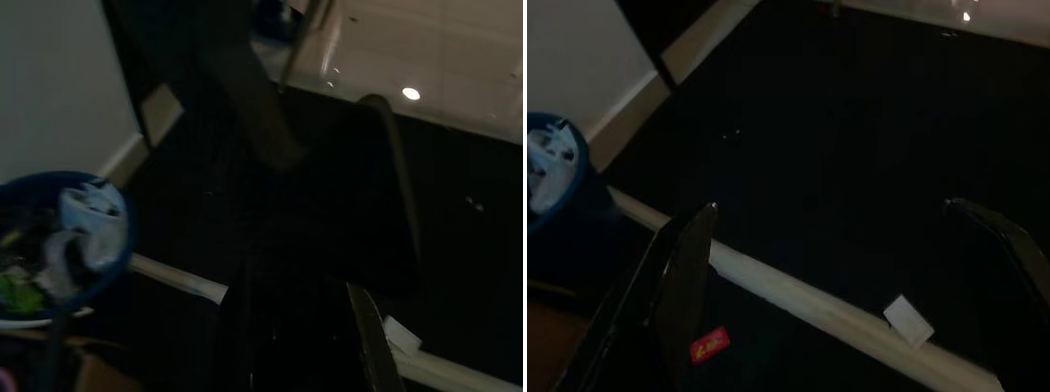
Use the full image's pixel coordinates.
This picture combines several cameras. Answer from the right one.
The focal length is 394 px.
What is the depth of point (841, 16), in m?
1.33
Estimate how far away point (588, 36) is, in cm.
92.7
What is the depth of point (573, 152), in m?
0.75
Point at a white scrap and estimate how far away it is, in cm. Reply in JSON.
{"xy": [909, 317], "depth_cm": 74.7}
